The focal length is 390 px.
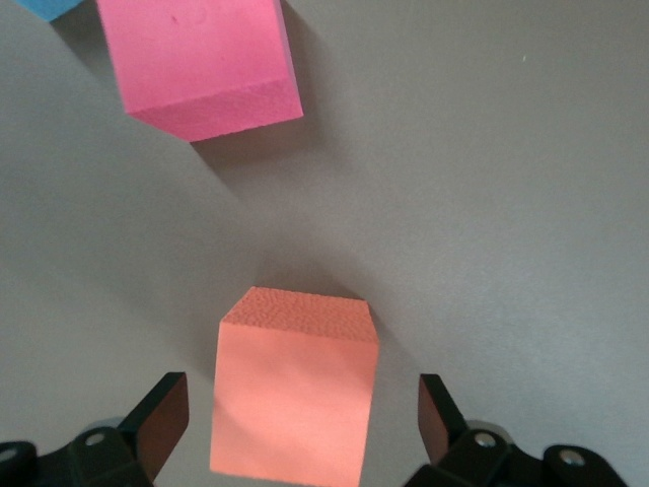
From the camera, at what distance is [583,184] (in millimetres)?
192

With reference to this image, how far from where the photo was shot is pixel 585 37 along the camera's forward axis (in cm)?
18.5

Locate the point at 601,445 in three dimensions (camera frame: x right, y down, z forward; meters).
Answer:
(0.145, 0.105, 0.207)

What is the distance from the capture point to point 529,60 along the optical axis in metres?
0.187

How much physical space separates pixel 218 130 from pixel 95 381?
0.149 meters

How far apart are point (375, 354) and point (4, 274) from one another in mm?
199

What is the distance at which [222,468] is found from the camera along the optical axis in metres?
0.147

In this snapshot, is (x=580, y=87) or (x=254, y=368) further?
(x=580, y=87)

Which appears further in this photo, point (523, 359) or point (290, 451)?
point (523, 359)

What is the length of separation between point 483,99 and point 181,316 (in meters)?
0.186

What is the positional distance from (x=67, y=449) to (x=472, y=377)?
0.577 ft

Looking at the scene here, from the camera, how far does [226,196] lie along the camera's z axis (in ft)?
0.643

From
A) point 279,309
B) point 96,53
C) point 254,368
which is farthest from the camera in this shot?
point 96,53

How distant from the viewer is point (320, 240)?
0.198m

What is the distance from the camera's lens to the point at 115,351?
0.208m

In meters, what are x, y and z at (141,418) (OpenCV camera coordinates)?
(-0.056, 0.051, 0.117)

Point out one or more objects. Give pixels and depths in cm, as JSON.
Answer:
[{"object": "orange cube", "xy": [292, 396], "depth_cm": 14.3}]

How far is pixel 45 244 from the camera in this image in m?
0.202
